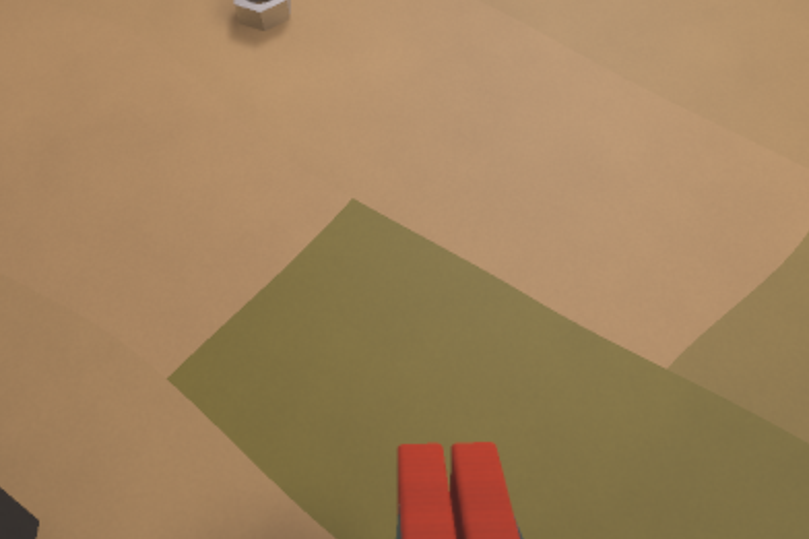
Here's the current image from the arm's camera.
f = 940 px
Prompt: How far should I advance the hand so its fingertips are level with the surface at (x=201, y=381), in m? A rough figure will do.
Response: Approx. 0.04 metres

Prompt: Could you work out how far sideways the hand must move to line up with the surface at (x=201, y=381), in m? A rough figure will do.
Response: 0.04 metres left

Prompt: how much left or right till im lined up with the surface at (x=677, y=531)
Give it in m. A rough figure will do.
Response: 0.04 metres right

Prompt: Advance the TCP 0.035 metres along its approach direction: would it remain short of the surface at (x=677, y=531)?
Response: No

